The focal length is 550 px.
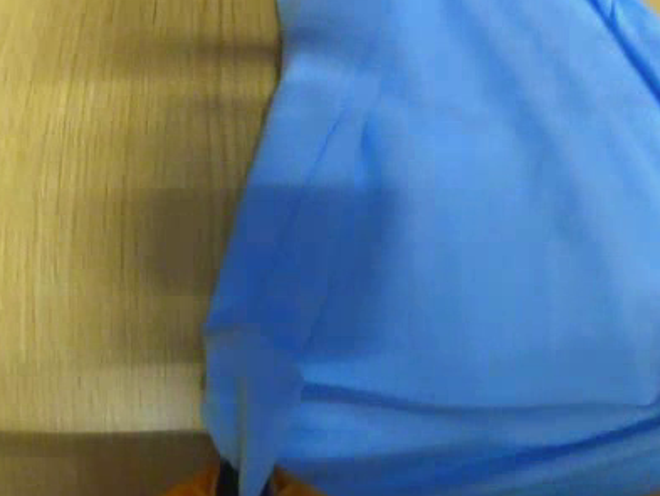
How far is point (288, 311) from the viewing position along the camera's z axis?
0.152 m

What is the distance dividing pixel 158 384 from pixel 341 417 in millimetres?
53

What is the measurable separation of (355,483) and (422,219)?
3.70 inches

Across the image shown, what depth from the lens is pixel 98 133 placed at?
0.157 meters

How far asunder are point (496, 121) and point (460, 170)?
0.032 metres

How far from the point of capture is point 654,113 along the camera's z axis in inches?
8.85

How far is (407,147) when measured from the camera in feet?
0.587

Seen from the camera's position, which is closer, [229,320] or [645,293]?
[229,320]

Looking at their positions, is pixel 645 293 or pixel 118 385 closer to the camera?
pixel 118 385

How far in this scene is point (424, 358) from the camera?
156 millimetres

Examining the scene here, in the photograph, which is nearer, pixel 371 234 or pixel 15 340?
pixel 15 340

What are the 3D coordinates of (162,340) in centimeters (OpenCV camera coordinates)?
(-4.7, 3.0, 14.5)

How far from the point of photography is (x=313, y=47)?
0.183 meters

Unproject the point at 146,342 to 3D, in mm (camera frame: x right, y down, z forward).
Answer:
(-52, 30, 144)

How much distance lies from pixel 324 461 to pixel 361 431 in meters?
0.014

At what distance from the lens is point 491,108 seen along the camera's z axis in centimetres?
19.5

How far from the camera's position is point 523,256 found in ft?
0.589
